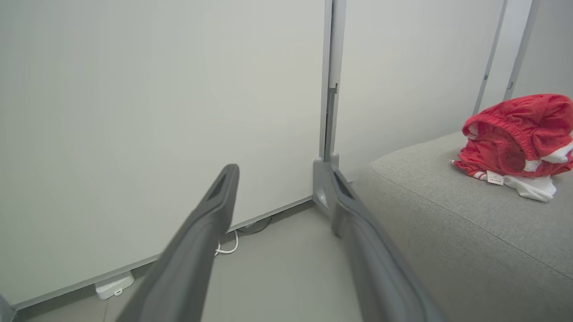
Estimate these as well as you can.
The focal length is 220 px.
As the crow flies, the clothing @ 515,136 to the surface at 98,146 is 84.0cm.
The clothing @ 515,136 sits 37.4cm from the camera.
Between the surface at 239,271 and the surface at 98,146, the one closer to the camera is the surface at 98,146.
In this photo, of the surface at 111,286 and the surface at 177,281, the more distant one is the surface at 111,286.
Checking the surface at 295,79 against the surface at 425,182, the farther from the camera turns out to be the surface at 295,79.
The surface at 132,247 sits 59.8cm from the camera.
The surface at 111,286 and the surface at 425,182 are 87.4cm apart.
